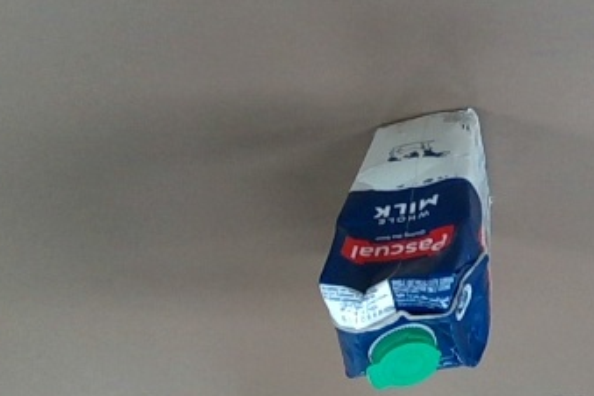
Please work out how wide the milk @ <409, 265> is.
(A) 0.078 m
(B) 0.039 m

A

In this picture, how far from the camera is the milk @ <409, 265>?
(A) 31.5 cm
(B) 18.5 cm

A

